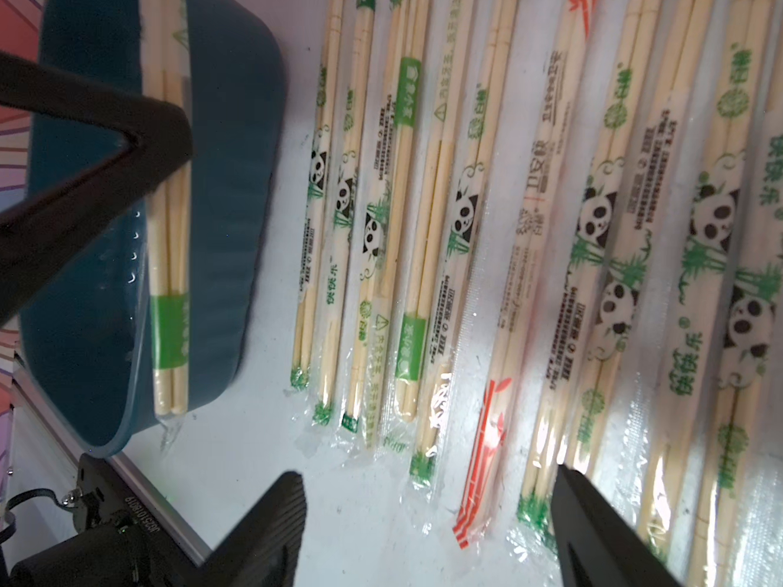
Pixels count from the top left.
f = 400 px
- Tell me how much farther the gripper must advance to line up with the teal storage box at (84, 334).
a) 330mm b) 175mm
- b
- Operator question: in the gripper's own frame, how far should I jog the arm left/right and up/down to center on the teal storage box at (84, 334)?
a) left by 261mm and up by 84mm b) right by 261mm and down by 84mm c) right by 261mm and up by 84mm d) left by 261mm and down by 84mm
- d
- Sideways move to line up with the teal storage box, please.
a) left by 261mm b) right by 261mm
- a
